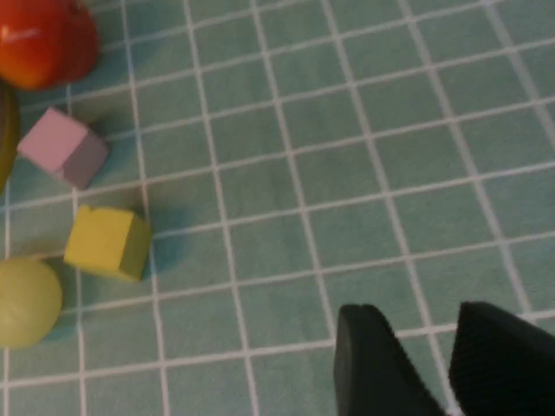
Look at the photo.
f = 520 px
Would the pink cube at x=61, y=146 have a smaller row number than the yellow cube at x=107, y=246 in an image array where row 0 is the top?
a: yes
b: no
a
Once the picture is rotated 180 degrees, which would have the smaller top-origin y pixel value, the pink cube at x=61, y=146 or the yellow cube at x=107, y=246?
a: the yellow cube
b: the pink cube
a
Suppose the photo fades out column by column, beginning on the left. Is the red fruit at x=36, y=33 gone before the middle of the picture?
a: no
b: yes
b
